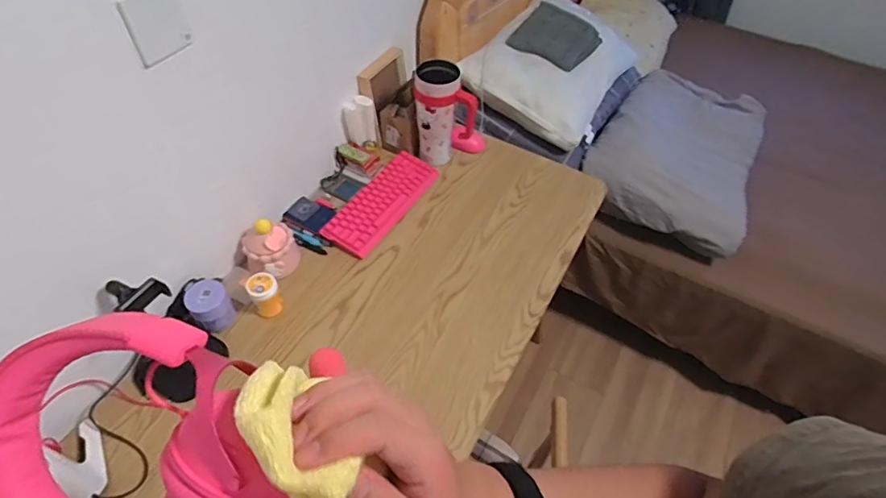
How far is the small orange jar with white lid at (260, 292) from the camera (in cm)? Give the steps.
Opposite edges: (255, 273), (276, 315)
Physical size ≈ 8.8 cm
Size in the image = √((276 - 255)² + (315 - 273)²) = 47 px
Focal length ≈ 510 px
Depth = focal length × physical size / size in the image = 510 × 8.8 / 47 = 95.5 cm
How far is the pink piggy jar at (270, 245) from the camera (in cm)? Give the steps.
Opposite edges: (240, 249), (300, 249)
Physical size ≈ 11.6 cm
Size in the image = 300 - 240 = 60 px
Depth = focal length × physical size / size in the image = 510 × 11.6 / 60 = 98.6 cm
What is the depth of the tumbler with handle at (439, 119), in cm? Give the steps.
Opposite edges: (434, 59), (445, 164)
Physical size ≈ 24.0 cm
Size in the image = √((445 - 434)² + (164 - 59)²) = 106 px
Depth = focal length × physical size / size in the image = 510 × 24.0 / 106 = 115.5 cm
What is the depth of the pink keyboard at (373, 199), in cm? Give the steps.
Opposite edges: (424, 162), (339, 247)
Physical size ≈ 26.7 cm
Size in the image = √((424 - 339)² + (247 - 162)²) = 120 px
Depth = focal length × physical size / size in the image = 510 × 26.7 / 120 = 113.5 cm
